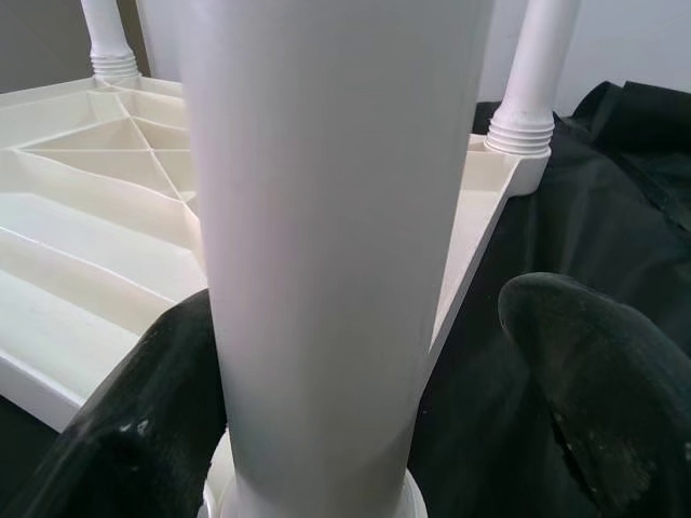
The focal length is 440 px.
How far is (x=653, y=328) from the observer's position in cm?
6.7

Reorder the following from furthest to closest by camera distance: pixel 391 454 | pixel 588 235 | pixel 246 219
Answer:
pixel 588 235
pixel 391 454
pixel 246 219

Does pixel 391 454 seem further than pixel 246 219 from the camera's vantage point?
Yes

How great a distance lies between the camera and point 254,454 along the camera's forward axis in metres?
0.071

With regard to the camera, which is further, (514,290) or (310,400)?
(514,290)

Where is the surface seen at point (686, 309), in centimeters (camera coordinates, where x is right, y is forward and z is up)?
(16.0, 20.5, -2.8)

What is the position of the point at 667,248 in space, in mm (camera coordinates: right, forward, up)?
(186, 252, 1)

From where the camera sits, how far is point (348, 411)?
6.3 centimetres

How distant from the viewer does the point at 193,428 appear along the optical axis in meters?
0.065

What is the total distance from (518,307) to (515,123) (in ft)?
0.802

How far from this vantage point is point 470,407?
0.147 metres

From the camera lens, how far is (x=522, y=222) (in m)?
0.280

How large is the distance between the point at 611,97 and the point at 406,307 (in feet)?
1.498

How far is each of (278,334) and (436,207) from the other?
1.05 inches

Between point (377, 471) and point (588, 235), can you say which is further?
point (588, 235)

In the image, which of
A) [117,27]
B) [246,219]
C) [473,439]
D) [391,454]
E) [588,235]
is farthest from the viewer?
[117,27]

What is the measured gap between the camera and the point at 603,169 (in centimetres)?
34.5

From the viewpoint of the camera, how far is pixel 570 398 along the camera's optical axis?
71mm

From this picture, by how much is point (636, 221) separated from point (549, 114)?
0.296ft

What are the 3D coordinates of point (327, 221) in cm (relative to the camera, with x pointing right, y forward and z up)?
(-0.2, 5.2, 0.3)

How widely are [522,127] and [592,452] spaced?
27.0 centimetres

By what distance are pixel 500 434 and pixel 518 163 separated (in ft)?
0.686

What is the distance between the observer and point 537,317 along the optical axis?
3.29 inches
